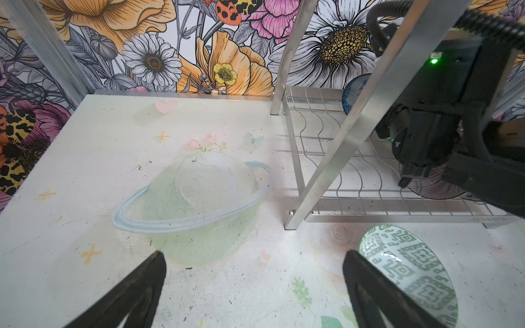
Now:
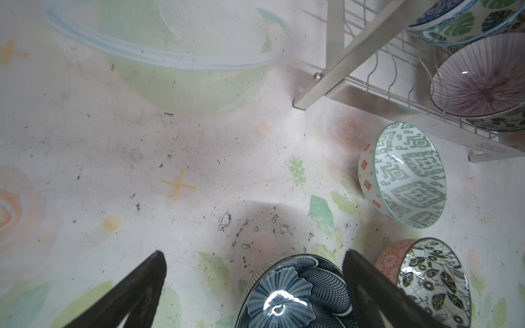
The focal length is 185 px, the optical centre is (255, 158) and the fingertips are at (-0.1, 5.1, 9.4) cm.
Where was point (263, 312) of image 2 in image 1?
out of view
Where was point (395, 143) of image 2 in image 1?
[385, 241]
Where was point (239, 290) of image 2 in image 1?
out of view
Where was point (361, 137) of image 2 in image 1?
[355, 239]
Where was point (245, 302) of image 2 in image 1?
out of view
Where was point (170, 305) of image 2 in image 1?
out of view
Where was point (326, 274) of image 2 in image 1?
out of view
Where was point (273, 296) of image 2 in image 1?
out of view
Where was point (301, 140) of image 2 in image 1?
[298, 259]
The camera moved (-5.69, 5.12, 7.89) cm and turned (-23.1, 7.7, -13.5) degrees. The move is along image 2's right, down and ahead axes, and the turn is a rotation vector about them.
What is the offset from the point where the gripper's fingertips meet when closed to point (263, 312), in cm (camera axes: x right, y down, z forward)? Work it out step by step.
Match in image 1: out of view, so can't triangulate
Depth ≈ 17.8 cm
Right of the camera ≈ 0.8 cm
Down from the camera ≈ 13.9 cm
From the fingertips = (right, down, depth) − fingertips = (0.8, 13.9, 17.8) − (-0.1, 5.1, 9.4) = (0.9, 8.8, 8.4) cm
If I closed now, would that point be between the fingertips? no
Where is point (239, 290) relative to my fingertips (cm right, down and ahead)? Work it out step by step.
Match in image 1: out of view, so can't triangulate
Depth ≈ 19.0 cm
Right of the camera ≈ -1.7 cm
Down from the camera ≈ 12.7 cm
From the fingertips = (right, down, depth) − fingertips = (-1.7, 12.7, 19.0) − (-0.1, 5.1, 9.4) = (-1.6, 7.6, 9.6) cm
If I closed now, would that point be between the fingertips? no
